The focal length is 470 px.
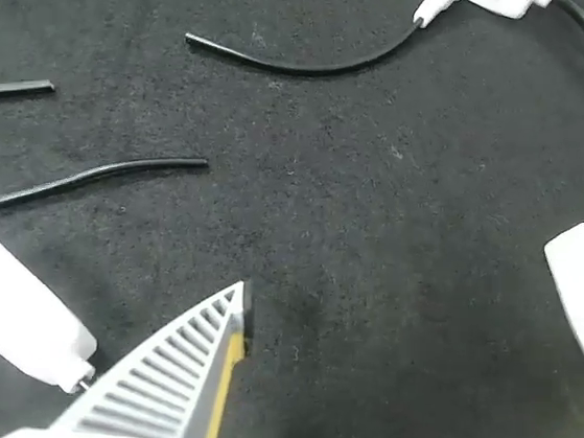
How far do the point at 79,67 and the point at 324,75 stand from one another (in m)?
0.111

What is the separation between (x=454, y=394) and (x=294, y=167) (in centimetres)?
10.5

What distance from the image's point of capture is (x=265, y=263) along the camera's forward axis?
0.585 ft

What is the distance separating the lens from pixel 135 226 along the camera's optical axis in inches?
6.99

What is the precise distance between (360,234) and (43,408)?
0.414 feet

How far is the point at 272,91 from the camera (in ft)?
0.711

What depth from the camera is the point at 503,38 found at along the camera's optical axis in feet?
0.833

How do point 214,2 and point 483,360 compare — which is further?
point 214,2

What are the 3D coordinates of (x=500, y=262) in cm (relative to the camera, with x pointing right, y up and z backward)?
(8.3, -1.8, -19.3)

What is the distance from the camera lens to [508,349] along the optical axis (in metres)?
0.177

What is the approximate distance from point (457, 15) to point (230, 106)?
13.7 centimetres

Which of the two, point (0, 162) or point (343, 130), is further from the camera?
point (343, 130)

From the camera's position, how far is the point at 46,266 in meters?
0.166

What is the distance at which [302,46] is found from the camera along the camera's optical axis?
0.232m

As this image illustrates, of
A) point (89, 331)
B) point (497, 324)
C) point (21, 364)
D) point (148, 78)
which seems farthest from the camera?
point (148, 78)

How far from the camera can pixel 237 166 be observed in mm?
196

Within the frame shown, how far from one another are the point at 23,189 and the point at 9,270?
0.049 meters

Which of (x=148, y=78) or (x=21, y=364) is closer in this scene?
(x=21, y=364)

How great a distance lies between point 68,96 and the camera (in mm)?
200

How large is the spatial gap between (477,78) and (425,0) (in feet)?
0.166

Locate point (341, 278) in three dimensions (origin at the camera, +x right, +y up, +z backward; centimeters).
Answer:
(1.9, -2.3, -18.0)

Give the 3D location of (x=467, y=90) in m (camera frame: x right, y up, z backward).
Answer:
(0.085, 0.062, -0.234)

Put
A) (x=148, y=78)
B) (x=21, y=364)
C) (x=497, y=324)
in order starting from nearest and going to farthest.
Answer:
(x=21, y=364)
(x=497, y=324)
(x=148, y=78)
